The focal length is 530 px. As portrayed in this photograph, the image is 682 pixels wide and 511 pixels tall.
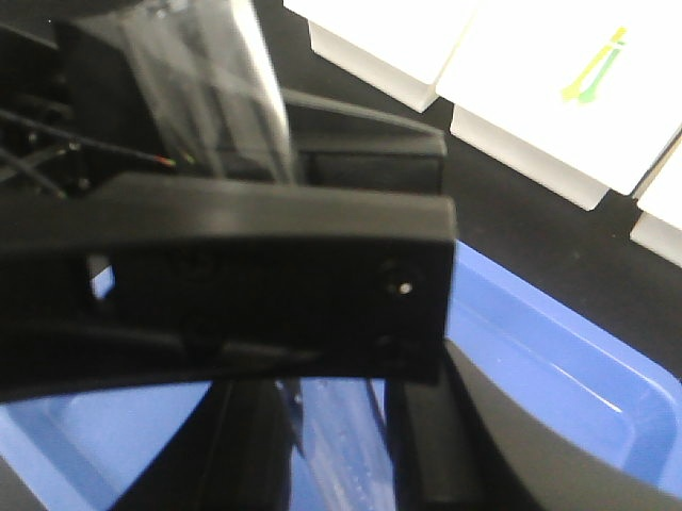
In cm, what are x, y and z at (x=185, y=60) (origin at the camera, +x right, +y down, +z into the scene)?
(-2.3, -2.7, 7.8)

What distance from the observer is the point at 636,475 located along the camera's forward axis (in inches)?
11.36

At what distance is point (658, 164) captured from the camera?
1.175 ft

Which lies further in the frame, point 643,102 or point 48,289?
point 643,102

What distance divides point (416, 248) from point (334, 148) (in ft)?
0.147

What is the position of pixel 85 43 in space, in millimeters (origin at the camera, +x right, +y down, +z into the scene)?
(-44, -35, 92)

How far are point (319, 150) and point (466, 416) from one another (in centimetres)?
5.4

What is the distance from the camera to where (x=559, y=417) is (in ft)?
1.095

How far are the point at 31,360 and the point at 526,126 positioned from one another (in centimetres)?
39.0

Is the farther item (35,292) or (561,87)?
(561,87)

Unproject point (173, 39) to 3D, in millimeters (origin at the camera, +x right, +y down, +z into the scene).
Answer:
(-24, -29, 77)

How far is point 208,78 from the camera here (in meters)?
0.080

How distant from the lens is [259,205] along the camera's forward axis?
0.216 feet

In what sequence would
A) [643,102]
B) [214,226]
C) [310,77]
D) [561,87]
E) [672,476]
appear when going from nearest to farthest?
[214,226], [672,476], [643,102], [561,87], [310,77]

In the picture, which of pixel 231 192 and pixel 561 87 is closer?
pixel 231 192

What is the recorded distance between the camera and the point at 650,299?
0.391 m

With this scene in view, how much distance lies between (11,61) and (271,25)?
484mm

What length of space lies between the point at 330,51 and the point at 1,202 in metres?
0.445

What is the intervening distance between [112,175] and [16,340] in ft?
0.131

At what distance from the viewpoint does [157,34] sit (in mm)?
76

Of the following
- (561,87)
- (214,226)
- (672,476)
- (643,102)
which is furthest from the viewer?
(561,87)

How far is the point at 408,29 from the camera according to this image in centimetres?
41.8

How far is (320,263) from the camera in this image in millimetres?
63
